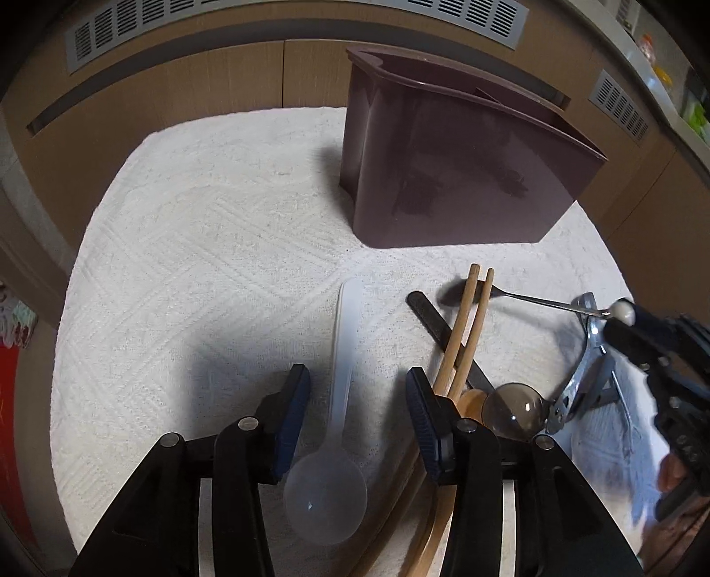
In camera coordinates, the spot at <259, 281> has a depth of 14.6 cm.
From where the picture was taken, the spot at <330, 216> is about 17.7 cm away.
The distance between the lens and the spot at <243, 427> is 6.8 cm.
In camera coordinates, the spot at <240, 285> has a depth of 14.4 cm.
